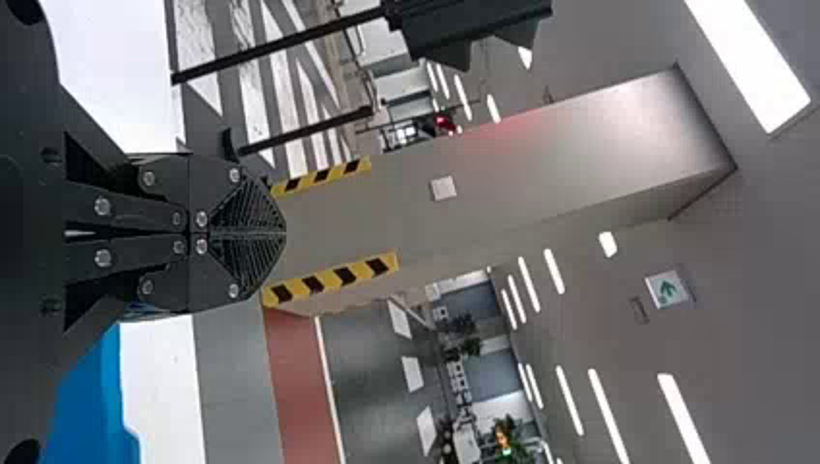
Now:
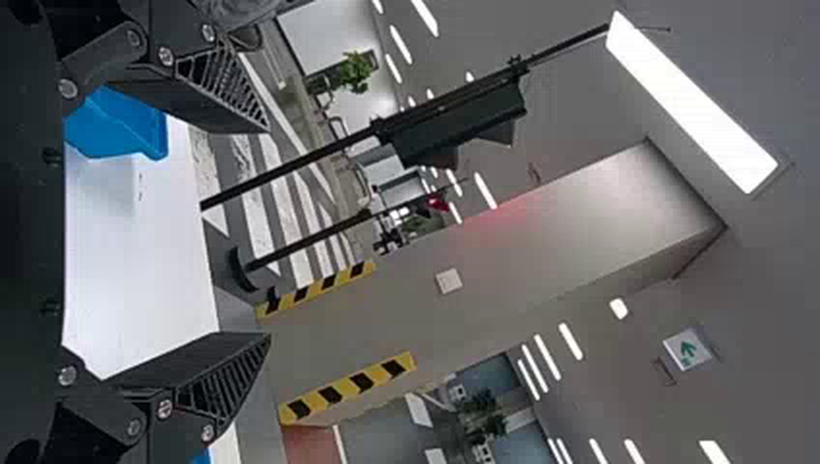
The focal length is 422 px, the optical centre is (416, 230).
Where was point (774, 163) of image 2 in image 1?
[806, 99]
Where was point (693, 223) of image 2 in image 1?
[702, 159]
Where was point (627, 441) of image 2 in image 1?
[591, 370]
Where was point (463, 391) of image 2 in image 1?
[445, 312]
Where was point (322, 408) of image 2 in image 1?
[303, 296]
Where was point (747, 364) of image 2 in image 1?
[721, 307]
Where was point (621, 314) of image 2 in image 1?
[610, 251]
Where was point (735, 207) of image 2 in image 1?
[751, 147]
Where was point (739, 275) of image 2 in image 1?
[736, 219]
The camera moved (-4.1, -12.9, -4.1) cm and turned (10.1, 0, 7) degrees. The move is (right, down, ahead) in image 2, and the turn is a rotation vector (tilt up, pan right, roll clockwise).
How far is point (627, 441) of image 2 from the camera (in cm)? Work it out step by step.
Same point in image 1: (591, 370)
Lens distortion: small
Corrected for the turn = (591, 370) rotated by (-10.1, 0, -7) degrees = (626, 433)
Shift in y = 433 - 441 = -8 px, too small to triangulate
Estimated depth ≈ 558.8 cm
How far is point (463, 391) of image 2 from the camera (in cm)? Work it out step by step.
Same point in image 1: (445, 312)
Lens distortion: small
Corrected for the turn = (445, 312) rotated by (-10.1, 0, -7) degrees = (461, 388)
Shift in y = 388 - 391 = -3 px, too small to triangulate
Estimated depth ≈ 1100.1 cm
